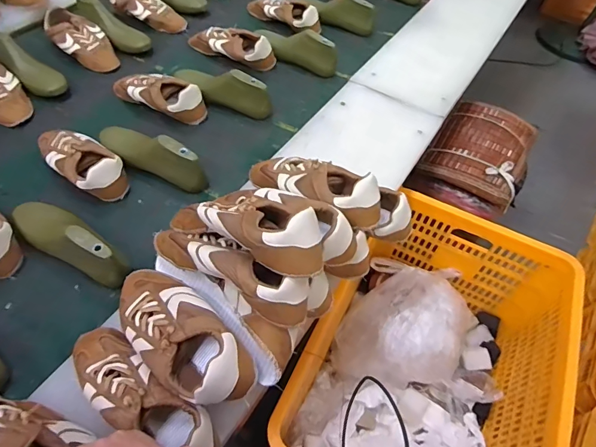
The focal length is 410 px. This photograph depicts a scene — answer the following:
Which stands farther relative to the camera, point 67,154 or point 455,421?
point 455,421

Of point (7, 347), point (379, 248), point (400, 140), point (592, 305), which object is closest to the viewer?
point (7, 347)

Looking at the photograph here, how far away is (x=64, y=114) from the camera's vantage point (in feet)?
3.048

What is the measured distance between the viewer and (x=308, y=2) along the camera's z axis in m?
1.167

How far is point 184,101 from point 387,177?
46.9cm

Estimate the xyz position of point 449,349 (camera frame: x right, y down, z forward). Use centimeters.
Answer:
(31.8, 26.4, 85.8)

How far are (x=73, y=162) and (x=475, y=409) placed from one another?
39.58 inches

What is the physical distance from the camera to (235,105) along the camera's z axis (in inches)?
36.77

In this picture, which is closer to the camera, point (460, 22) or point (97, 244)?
point (97, 244)

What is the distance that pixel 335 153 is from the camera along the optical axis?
0.832m

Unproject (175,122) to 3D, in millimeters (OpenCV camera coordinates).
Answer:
(-291, -240, 957)

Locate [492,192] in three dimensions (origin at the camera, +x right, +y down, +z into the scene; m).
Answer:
(0.479, -0.078, 1.011)

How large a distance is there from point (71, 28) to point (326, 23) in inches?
27.07

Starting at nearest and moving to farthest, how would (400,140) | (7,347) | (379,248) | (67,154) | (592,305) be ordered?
1. (7,347)
2. (67,154)
3. (400,140)
4. (379,248)
5. (592,305)

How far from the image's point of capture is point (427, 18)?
116.5 cm

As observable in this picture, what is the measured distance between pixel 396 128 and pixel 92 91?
0.722m

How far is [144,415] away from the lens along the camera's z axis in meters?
0.466

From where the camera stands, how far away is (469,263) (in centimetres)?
97.9

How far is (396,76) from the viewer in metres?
1.009

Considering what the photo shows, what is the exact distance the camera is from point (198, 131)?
953 mm

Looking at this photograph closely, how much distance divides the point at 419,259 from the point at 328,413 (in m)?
0.432

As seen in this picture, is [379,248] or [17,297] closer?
[17,297]

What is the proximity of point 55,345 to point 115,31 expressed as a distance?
0.808 metres
